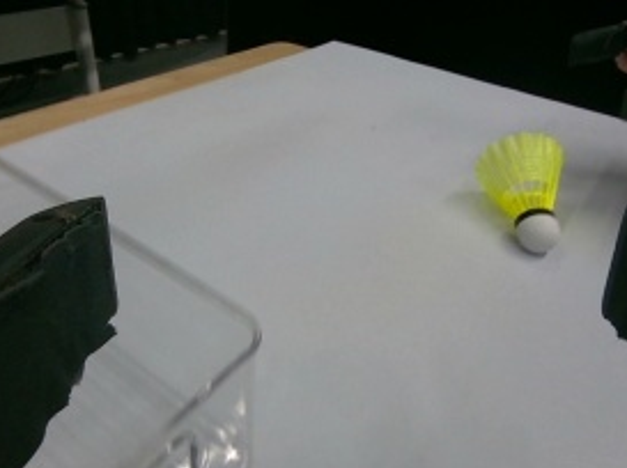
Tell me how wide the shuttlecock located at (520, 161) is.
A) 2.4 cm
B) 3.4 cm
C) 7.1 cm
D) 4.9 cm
D
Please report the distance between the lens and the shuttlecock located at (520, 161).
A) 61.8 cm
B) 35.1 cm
B
